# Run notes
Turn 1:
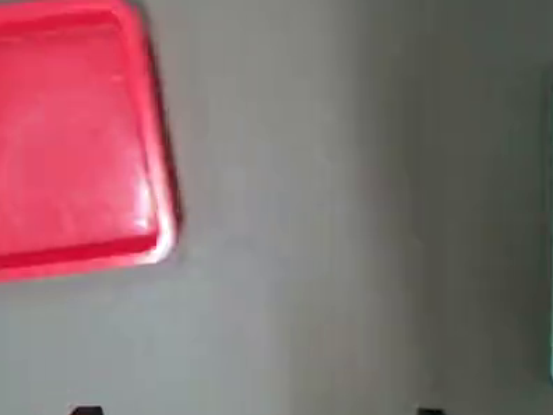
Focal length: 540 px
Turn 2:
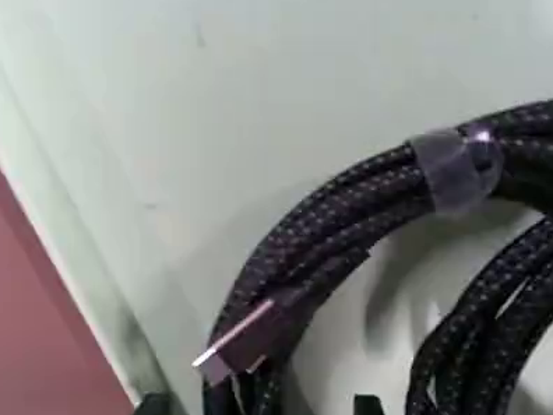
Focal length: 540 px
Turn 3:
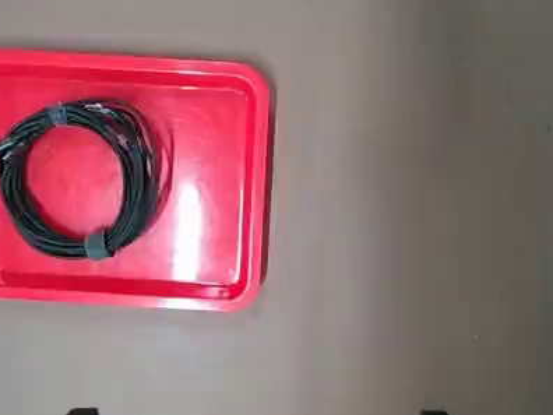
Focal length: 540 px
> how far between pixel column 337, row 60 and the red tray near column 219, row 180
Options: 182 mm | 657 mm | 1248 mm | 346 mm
182 mm
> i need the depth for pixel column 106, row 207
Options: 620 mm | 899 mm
620 mm
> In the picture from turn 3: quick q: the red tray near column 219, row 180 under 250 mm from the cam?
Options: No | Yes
No
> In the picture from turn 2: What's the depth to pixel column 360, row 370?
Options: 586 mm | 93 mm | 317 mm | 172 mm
172 mm
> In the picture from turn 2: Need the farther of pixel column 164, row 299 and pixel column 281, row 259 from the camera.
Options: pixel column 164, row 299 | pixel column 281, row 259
pixel column 164, row 299
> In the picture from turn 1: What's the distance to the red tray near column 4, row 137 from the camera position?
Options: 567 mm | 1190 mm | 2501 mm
567 mm
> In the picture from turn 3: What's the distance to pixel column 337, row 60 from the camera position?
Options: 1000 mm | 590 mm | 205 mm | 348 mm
590 mm
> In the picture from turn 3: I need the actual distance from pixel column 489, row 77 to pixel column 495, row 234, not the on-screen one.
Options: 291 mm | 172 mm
172 mm
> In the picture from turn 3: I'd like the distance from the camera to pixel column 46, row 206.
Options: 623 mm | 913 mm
623 mm
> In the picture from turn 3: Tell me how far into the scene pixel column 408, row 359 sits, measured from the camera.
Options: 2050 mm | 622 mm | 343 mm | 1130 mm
622 mm
